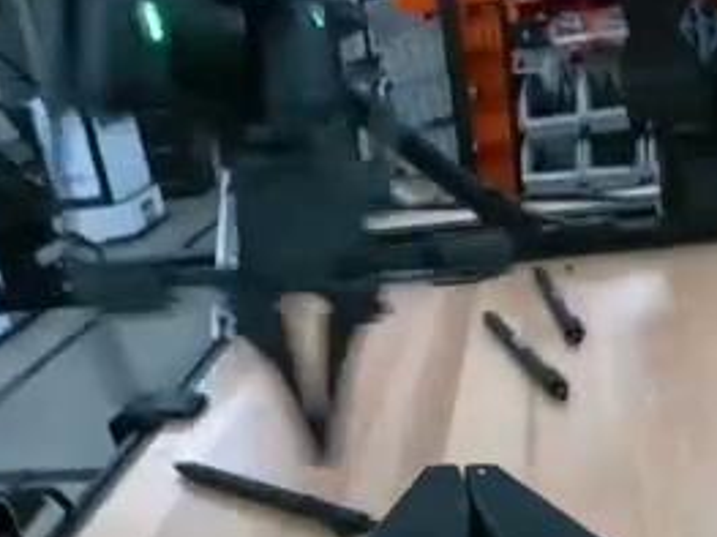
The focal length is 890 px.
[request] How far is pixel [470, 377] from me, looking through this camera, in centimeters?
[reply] 53.7 centimeters.
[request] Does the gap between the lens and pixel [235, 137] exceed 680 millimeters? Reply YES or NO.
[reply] NO.
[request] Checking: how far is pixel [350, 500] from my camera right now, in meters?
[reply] 0.426 meters.
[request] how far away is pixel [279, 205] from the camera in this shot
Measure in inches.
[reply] 14.5 inches.
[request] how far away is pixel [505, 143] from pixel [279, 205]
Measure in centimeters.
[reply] 224.9 centimeters.
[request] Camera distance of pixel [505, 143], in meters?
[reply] 2.546 meters.
